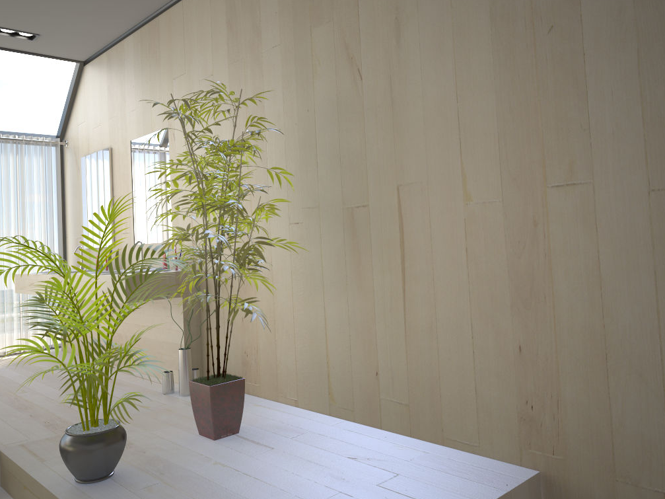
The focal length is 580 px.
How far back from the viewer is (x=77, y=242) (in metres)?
5.73

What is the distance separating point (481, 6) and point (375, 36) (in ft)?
1.94

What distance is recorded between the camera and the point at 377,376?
9.51 ft

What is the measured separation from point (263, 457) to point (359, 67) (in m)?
1.89

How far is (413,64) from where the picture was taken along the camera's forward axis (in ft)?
8.65

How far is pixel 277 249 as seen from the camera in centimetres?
343

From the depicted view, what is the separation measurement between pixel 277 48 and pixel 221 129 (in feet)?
2.37

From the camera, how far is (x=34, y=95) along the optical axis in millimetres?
14655

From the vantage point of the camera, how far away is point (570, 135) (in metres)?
2.13

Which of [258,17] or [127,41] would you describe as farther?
[127,41]

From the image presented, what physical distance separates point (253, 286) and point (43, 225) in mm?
3203

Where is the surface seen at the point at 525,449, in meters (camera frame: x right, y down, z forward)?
(0.76, 0.78, 2.34)

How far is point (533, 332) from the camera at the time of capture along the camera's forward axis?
7.51 ft

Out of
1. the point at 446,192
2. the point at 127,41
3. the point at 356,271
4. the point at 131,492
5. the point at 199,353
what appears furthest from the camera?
the point at 127,41

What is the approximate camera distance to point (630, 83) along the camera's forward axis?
197cm

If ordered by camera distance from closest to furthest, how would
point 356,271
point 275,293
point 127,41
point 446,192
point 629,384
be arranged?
point 629,384, point 446,192, point 356,271, point 275,293, point 127,41

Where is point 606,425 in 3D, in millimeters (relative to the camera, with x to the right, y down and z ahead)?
(966, 620, 2106)

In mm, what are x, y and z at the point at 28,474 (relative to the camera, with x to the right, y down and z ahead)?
(-1292, 953, 2544)

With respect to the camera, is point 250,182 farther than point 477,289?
Yes

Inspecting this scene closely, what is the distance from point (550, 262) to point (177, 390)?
8.62ft

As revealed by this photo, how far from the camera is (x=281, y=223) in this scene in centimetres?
339

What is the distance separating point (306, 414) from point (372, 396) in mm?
473

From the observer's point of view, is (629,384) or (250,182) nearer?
(629,384)
